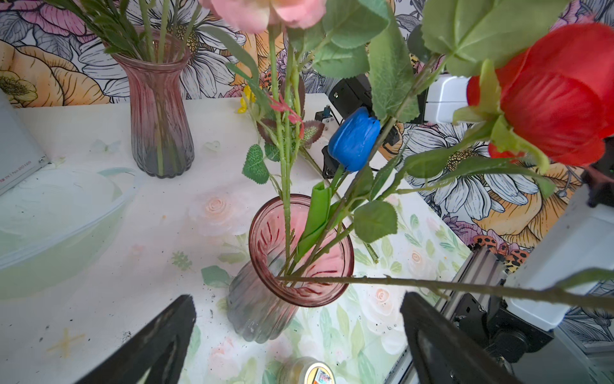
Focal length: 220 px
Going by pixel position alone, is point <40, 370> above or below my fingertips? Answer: Point <40, 370> appears below the fingertips in the image.
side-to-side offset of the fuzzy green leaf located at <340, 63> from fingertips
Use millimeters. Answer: 26 mm right to line up with the fuzzy green leaf located at <340, 63>.
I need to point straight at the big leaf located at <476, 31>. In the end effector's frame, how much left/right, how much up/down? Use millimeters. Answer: The alignment correction needed for the big leaf located at <476, 31> in the gripper's frame is 102 mm right and 107 mm up.
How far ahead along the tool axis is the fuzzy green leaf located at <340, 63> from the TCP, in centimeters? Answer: Looks like 10.0 cm.
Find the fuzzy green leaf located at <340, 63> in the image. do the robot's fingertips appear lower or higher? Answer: In the image, the robot's fingertips appear lower than the fuzzy green leaf located at <340, 63>.
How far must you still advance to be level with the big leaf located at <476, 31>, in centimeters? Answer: Close to 8.6 cm.
